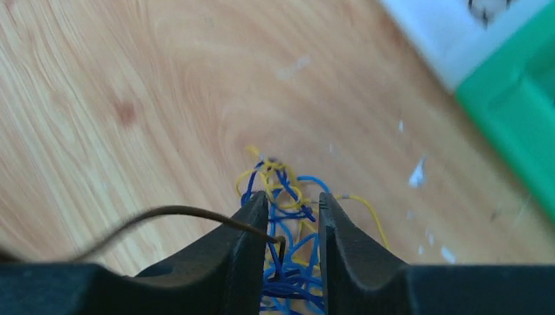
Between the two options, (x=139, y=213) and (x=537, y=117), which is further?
(x=139, y=213)

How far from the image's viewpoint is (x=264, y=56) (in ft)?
0.742

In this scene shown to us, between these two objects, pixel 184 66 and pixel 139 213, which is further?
pixel 184 66

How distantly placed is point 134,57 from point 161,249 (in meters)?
0.121

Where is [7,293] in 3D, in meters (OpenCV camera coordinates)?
(-0.023, 0.012, 0.035)

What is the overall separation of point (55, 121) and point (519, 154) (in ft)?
0.847

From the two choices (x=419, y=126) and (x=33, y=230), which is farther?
(x=33, y=230)

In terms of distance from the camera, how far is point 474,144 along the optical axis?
0.189m

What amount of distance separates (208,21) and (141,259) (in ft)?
0.482

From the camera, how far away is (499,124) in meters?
0.157

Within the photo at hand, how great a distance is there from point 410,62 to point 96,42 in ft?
0.652

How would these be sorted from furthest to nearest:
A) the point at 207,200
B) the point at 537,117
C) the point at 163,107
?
the point at 163,107 → the point at 207,200 → the point at 537,117

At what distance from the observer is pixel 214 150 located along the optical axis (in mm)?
217

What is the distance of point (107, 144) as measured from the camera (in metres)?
0.231

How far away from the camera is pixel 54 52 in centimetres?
25.7

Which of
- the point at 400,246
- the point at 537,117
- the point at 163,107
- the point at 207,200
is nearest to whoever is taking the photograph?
the point at 537,117

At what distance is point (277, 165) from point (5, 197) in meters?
0.165

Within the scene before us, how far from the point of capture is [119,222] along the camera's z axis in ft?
0.713

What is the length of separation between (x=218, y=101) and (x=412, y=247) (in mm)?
134

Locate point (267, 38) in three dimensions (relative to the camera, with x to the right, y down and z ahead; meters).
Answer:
(-0.005, -0.072, 0.229)

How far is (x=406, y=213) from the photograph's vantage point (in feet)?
0.615

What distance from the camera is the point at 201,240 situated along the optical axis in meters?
0.098

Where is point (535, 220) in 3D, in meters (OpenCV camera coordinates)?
(0.127, 0.031, 0.174)
